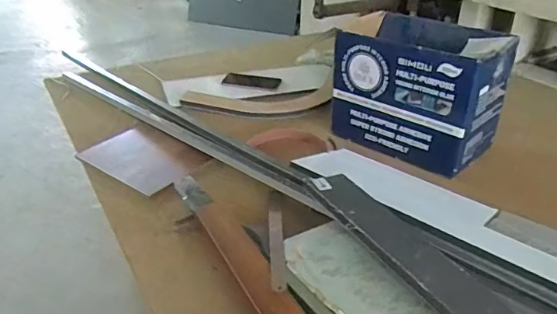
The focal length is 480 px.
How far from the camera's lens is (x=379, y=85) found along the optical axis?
38.55 inches

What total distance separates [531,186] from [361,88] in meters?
0.375

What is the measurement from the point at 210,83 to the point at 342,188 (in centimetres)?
70.4

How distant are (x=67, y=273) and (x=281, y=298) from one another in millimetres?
1179

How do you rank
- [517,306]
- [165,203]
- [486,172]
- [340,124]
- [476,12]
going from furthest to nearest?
1. [476,12]
2. [340,124]
3. [486,172]
4. [165,203]
5. [517,306]

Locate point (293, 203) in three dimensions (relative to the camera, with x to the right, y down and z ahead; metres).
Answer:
(0.026, 0.079, 0.829)

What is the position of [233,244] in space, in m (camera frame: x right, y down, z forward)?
(-0.067, 0.129, 0.713)

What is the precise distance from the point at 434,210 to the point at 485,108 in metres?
0.281

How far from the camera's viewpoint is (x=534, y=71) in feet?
4.841

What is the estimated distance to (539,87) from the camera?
1.381 m

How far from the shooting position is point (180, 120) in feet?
3.703

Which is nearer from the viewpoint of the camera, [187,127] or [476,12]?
[187,127]

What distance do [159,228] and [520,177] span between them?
68.0 centimetres

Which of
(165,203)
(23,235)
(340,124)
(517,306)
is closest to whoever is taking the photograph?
(517,306)

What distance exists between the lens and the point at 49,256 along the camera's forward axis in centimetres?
163.0

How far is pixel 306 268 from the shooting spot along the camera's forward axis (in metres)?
0.665

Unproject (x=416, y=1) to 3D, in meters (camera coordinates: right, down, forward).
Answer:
(0.561, -0.630, 1.971)

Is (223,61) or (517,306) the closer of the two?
(517,306)

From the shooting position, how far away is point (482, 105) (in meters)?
0.929

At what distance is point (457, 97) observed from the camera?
0.880 meters

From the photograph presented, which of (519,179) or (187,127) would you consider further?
(187,127)

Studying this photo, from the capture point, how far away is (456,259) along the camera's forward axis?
638 millimetres

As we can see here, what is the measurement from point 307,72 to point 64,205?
3.480 feet
